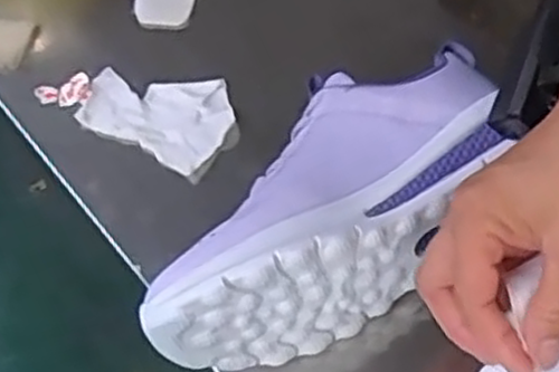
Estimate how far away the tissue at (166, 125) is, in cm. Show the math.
Edges: (96, 76), (232, 143)
Real span ≈ 9.7 cm
Span in the image = sqrt((232 - 96)^2 + (143 - 76)^2) = 152 px
Focal length ≈ 820 px
Depth = focal length * real span / span in the image = 820 * 9.7 / 152 = 52.3 cm
